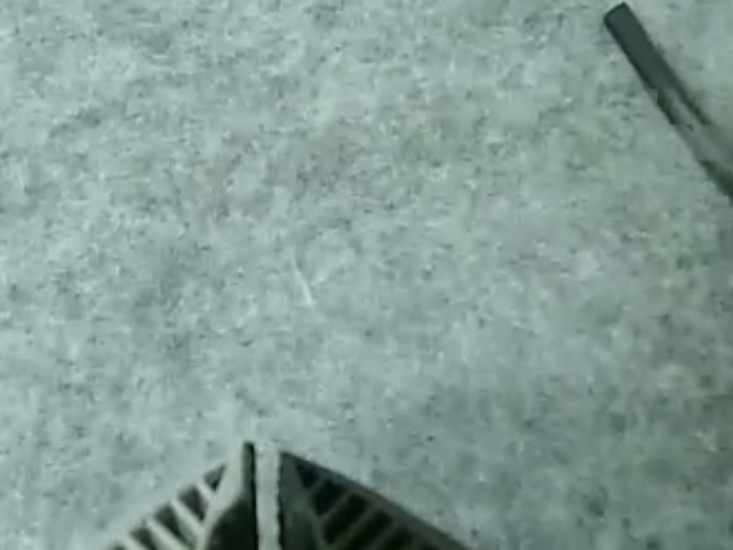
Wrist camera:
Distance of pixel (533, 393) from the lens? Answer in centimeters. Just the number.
17.2
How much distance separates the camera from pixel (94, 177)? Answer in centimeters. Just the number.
20.1
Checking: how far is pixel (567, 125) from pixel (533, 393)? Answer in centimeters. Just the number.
5.3
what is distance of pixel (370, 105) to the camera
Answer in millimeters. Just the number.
199
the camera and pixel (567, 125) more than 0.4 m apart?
no
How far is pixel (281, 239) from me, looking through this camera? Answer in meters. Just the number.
0.190
